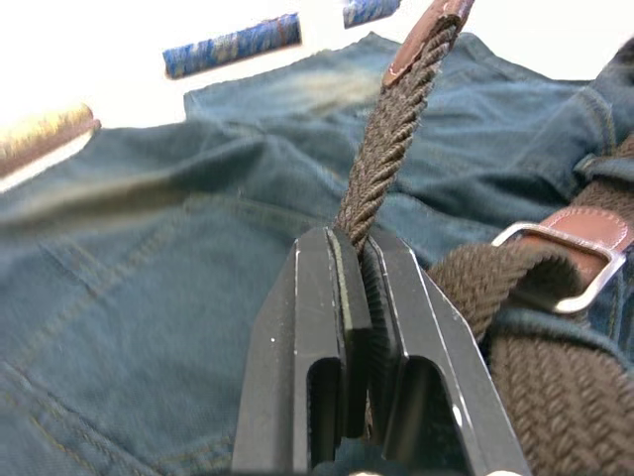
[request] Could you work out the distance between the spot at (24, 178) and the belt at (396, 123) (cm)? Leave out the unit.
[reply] 41.0
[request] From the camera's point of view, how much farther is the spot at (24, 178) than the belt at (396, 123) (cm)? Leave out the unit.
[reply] 27.8
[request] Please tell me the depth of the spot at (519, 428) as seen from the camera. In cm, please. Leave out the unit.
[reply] 9.3
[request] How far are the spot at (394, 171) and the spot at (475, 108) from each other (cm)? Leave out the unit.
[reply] 26.4
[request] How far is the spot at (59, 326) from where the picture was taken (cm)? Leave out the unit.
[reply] 20.3
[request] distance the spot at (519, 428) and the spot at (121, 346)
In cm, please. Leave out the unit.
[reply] 17.3
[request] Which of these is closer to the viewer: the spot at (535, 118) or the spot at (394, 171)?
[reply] spot at (394, 171)
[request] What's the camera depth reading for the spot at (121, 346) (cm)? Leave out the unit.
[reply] 18.8
